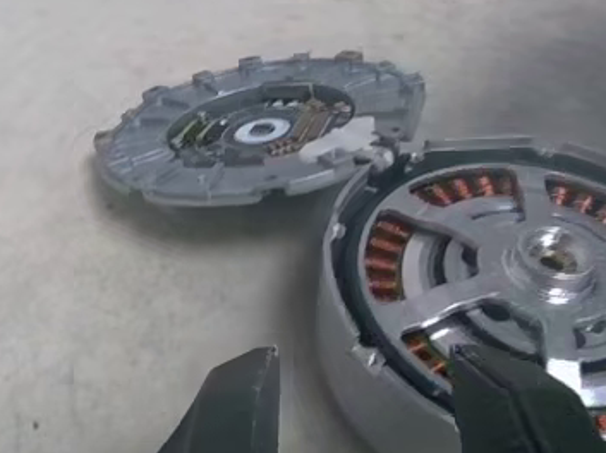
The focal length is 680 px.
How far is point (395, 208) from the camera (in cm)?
12.5
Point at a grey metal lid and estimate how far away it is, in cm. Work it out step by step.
Position in the image: (249, 132)
Edges: (97, 158), (423, 97)
Size in pixels = sqrt((423 - 97)**2 + (158 - 97)**2) = 332 px
Physical size ~ 7.5 cm
Depth = focal length * physical size / size in pixels = 680 * 7.5 / 332 = 15.4 cm
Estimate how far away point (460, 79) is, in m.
0.19
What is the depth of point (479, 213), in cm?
12.7
